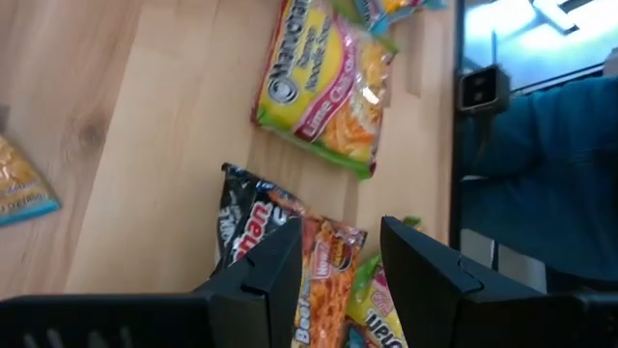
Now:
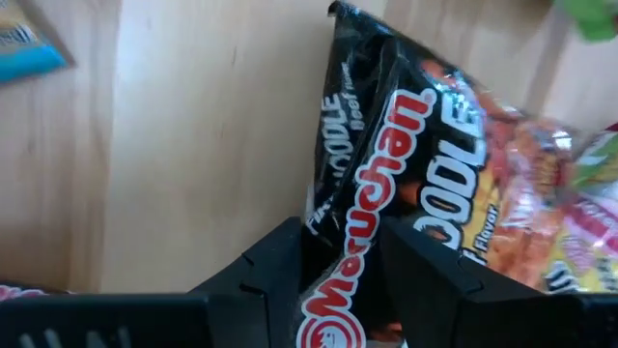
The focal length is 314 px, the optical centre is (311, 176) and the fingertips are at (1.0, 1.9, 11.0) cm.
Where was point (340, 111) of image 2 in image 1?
[230, 215]
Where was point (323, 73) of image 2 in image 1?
[218, 198]
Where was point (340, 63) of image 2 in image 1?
[228, 191]
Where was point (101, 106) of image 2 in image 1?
[74, 232]
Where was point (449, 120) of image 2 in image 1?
[277, 219]
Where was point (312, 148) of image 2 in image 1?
[213, 238]
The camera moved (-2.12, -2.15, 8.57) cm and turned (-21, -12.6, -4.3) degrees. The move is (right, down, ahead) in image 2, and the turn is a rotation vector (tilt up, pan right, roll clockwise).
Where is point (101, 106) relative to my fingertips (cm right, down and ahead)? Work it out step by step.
Same point in image 1: (74, 232)
Lens distortion: small
Without the rotation = (74, 232) rotated by (21, 12.6, 4.3) degrees = (168, 102)
Disparity in x = 168 - 101 = 67 px
Pixels from centre = 168 - 311 = -143 px
Depth = (focal length · move right - pixels from centre · move ahead) / disparity = (314 · (-2.12) - (-143) · 8.57) / 67 = (-665.68 - (-1225.51)) / 67 = 559.83 / 67 = 8.4 cm
Right of the camera = (x - centre x) · depth / focal length = (101 - 311) · 8.4 / 314 = -5.6 cm
Down from the camera = (y - centre y) · depth / focal length = (106 - 176) · 8.4 / 314 = -1.9 cm
Offset = (right, down, depth) - fingertips = (-5.6, -1.9, 8.4) - (1.0, 1.9, 11.0) = (-6.6, -3.8, -2.6) cm
Between the fingers? no
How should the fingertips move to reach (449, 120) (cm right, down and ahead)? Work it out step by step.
Same point in image 1: (277, 219)
Lens distortion: small
Without the rotation = (277, 219) rotated by (21, 12.6, 4.3) degrees = (348, 102)
Disparity in x = 348 - 449 = -101 px
Pixels from centre = 348 - 311 = 37 px
Depth = (focal length · move right - pixels from centre · move ahead) / disparity = (314 · (-2.12) - 37 · 8.57) / (-101) = (-665.68 - 317.09) / (-101) = -982.77 / (-101) = 9.7 cm
Right of the camera = (x - centre x) · depth / focal length = (449 - 311) · 9.7 / 314 = 4.3 cm
Down from the camera = (y - centre y) · depth / focal length = (120 - 176) · 9.7 / 314 = -1.7 cm
Offset = (right, down, depth) - fingertips = (4.3, -1.7, 9.7) - (1.0, 1.9, 11.0) = (3.3, -3.6, -1.3) cm
Between the fingers? no
